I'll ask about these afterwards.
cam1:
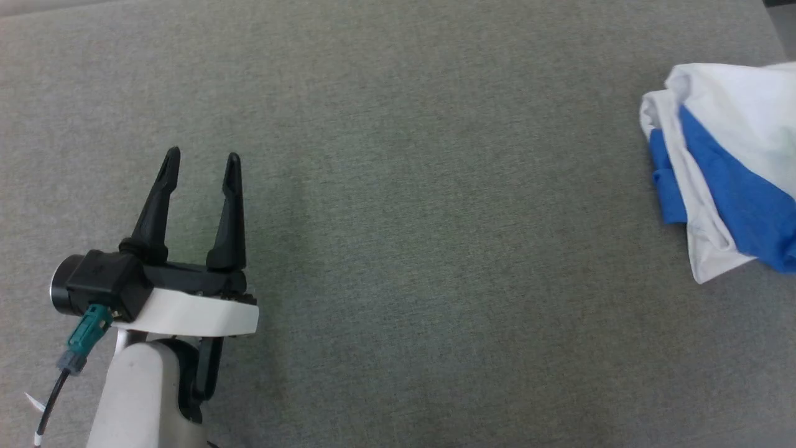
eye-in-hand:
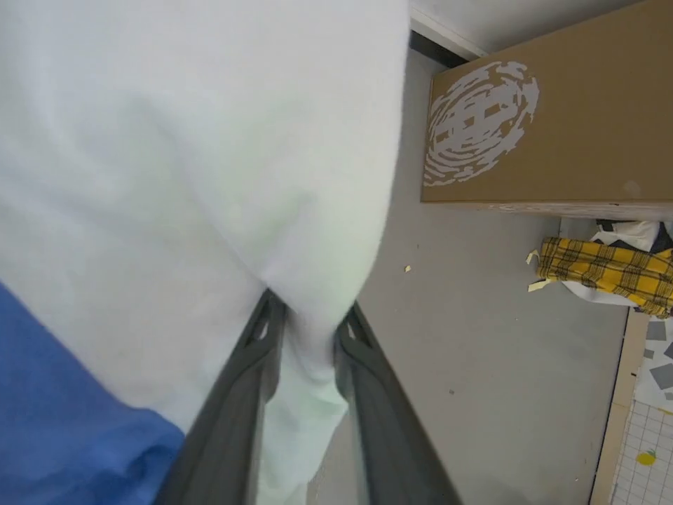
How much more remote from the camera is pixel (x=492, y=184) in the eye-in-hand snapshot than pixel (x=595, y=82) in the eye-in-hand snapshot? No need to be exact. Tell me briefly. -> by 12 cm
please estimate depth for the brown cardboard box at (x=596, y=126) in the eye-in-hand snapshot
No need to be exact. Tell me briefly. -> It's 46 cm away.
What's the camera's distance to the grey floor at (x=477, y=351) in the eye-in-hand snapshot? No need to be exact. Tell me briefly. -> Looks like 82 cm.
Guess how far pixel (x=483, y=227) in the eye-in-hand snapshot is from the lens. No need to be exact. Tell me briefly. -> Around 80 cm.
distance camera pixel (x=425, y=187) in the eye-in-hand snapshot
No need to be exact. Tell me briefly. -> 68 cm.
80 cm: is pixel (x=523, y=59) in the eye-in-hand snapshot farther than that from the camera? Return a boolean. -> false
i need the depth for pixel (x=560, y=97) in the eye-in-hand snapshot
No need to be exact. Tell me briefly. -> I'd estimate 50 cm.
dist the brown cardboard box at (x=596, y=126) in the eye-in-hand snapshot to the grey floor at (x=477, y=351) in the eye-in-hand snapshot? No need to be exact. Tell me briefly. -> 53 cm or so.
